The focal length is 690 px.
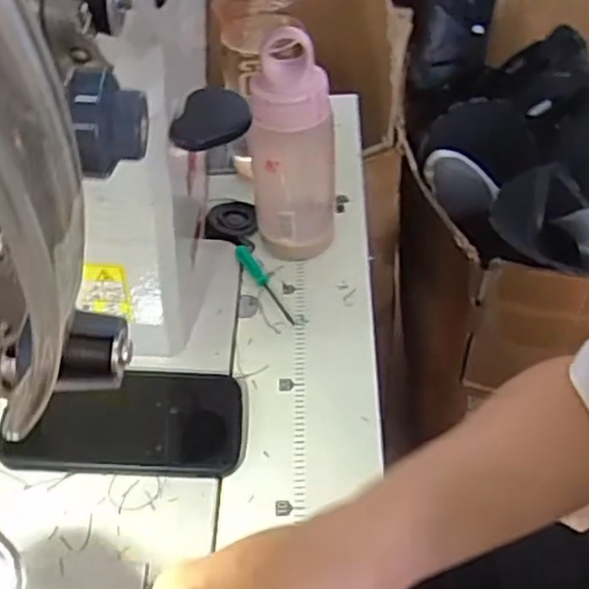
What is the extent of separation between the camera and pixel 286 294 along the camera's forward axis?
591mm

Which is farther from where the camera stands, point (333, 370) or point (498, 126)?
point (498, 126)

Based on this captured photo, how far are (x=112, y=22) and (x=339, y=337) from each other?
38.3cm

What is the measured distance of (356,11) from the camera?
1.17m

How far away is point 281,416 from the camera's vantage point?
1.678 feet

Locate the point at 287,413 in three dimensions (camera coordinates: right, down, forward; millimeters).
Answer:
(-6, 88, 513)

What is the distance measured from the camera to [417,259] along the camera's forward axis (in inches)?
40.87

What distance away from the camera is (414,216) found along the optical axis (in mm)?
993

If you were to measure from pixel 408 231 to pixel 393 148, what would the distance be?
0.778ft

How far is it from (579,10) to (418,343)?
2.032ft

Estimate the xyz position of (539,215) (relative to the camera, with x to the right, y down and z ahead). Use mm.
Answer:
(286, -93, 817)

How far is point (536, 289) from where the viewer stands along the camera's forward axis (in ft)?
2.58

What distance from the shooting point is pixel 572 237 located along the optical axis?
0.81 m

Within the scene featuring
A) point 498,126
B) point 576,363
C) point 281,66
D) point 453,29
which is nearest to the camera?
point 576,363

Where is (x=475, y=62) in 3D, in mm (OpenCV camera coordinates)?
(297, -382, 1142)

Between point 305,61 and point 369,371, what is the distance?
0.784ft

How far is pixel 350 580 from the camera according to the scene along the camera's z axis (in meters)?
0.25

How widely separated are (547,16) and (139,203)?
3.198 ft

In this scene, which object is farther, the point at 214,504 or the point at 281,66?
the point at 281,66

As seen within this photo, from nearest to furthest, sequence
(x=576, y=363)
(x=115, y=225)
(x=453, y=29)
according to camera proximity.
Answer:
(x=576, y=363)
(x=115, y=225)
(x=453, y=29)

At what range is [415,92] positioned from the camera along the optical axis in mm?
1146

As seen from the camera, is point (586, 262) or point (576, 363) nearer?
point (576, 363)

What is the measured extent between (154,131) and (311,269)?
0.25 m
